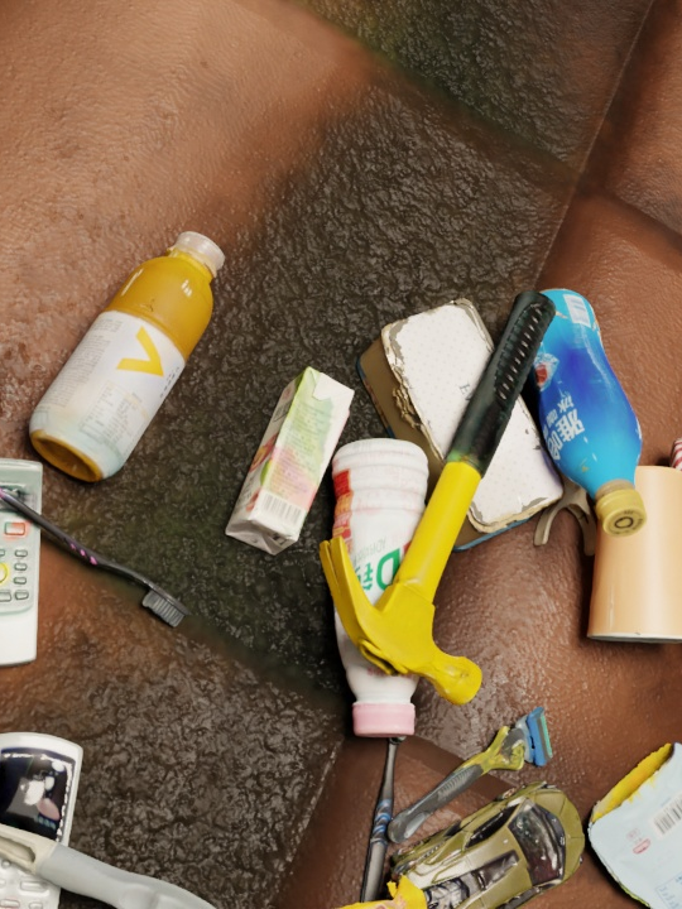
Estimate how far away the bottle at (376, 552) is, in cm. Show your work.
Edges: (380, 437), (380, 736)
Real size ≈ 20.4 cm
Size in pixels = 736 - 437 = 299 px
Focal length ≈ 1160 px
Distance = focal length * real size / size in pixels = 1160 * 20.4 / 299 = 79.1 cm
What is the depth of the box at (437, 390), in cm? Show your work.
Edges: (405, 318), (512, 527)
Real size ≈ 17.2 cm
Size in pixels = sqrt((512 - 405)^2 + (527 - 318)^2) = 235 px
Distance = focal length * real size / size in pixels = 1160 * 17.2 / 235 = 84.9 cm
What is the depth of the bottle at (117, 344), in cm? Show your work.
Edges: (209, 238), (55, 468)
Real size ≈ 18.8 cm
Size in pixels = sqrt((209 - 55)^2 + (468 - 238)^2) = 277 px
Distance = focal length * real size / size in pixels = 1160 * 18.8 / 277 = 78.7 cm
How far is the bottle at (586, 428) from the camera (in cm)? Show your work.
Edges: (540, 292), (637, 531)
Real size ≈ 18.5 cm
Size in pixels = sqrt((637 - 540)^2 + (531 - 292)^2) = 258 px
Distance = focal length * real size / size in pixels = 1160 * 18.5 / 258 = 83.2 cm
